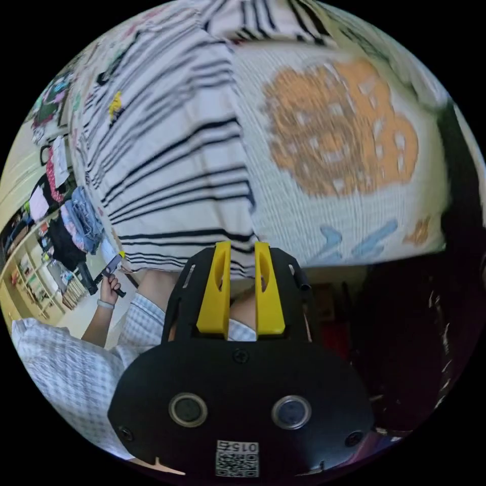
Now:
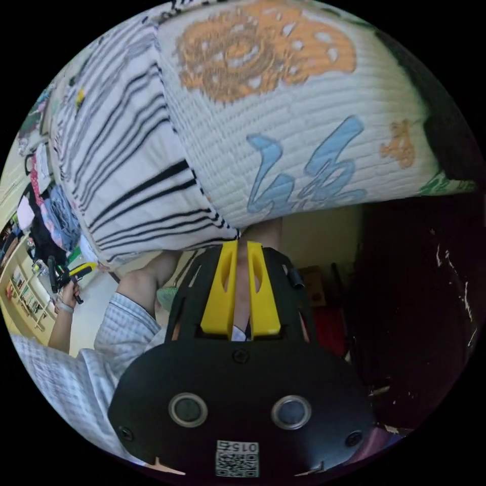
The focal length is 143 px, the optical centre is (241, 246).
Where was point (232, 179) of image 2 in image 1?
[300, 250]
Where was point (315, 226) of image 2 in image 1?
hidden
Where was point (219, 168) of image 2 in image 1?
[292, 241]
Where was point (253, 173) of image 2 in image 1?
[317, 249]
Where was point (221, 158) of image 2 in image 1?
[296, 235]
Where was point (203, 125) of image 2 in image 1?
[287, 207]
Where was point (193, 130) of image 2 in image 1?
[277, 206]
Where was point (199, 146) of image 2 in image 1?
[279, 221]
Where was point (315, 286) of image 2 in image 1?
[326, 302]
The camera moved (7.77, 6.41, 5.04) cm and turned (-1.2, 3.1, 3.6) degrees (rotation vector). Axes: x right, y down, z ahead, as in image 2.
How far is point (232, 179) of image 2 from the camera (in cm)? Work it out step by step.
In image 1: (300, 250)
Lens distortion: small
Without the rotation = (300, 250) rotated by (1.2, -3.1, -3.6) degrees = (291, 244)
Disparity in y = 244 - 179 = 65 px
Pixels from centre = 244 - 246 = -2 px
Depth = (focal length × move down - pixels from centre × move ahead) / disparity = (143 × 6.41 - (-2) × 5.04) / 65 = (916.63 - (-10.08)) / 65 = 926.71 / 65 = 14.3 cm
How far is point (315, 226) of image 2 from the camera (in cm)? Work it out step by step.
In image 1: hidden, so can't triangulate
Depth ≈ 65.0 cm
